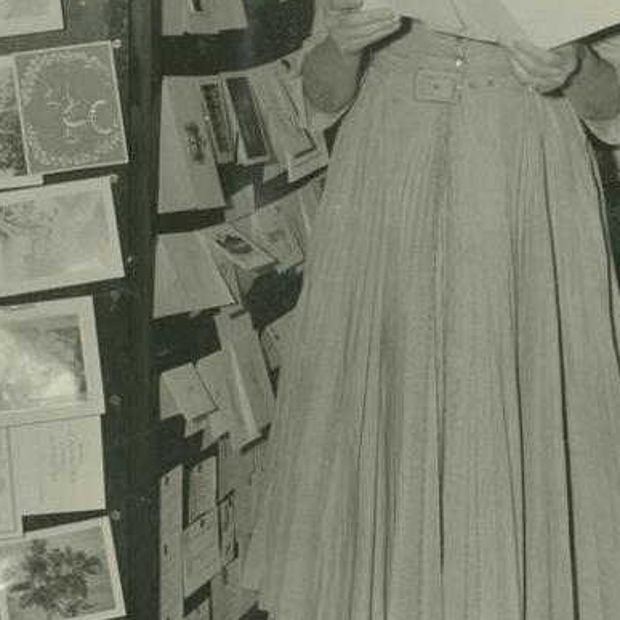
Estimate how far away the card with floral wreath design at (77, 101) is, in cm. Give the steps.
Edges: (62, 47), (79, 173)
True size: about 16.6 cm
Size in pixels = sqrt((79 - 62)^2 + (173 - 47)^2) = 127 px
Focal length: about 1750 px
Distance from the camera = focal length * true size / size in pixels = 1750 * 16.6 / 127 = 228.7 cm
